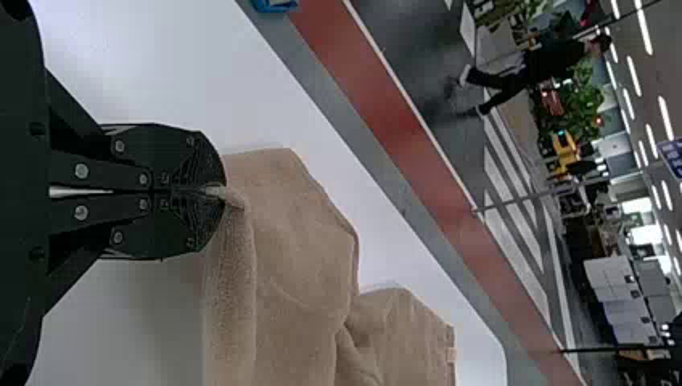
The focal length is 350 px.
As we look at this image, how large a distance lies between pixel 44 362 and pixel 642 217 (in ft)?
28.093

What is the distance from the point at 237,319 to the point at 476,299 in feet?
10.029

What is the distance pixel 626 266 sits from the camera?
6545mm

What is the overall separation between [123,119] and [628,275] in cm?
855.7

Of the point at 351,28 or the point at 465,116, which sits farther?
the point at 465,116

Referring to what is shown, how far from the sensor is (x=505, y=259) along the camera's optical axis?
3.973 meters

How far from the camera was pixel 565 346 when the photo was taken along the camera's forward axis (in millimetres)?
4926

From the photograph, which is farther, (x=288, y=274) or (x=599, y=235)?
(x=599, y=235)

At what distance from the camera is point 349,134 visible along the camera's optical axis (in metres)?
2.169

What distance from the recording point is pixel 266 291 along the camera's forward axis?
35.6 centimetres

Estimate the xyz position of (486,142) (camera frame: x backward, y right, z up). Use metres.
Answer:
(-4.925, 2.060, 0.699)

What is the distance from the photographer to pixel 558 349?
463.3cm

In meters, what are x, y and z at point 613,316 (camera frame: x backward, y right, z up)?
(-6.636, 5.245, -2.399)

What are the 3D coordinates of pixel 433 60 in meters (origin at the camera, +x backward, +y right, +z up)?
(-4.124, 1.096, 1.561)

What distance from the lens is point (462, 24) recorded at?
20.511 ft

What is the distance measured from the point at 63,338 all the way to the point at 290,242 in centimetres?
21.8

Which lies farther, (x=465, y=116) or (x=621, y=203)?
(x=621, y=203)

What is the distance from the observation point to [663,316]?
6.210 meters

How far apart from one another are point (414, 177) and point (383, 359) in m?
2.303

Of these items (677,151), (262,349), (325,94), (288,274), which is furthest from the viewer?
(677,151)

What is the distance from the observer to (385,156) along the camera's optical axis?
2.437 meters

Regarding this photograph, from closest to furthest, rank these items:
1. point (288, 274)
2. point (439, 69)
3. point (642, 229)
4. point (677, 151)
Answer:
1. point (288, 274)
2. point (677, 151)
3. point (439, 69)
4. point (642, 229)

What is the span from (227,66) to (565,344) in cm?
610.0
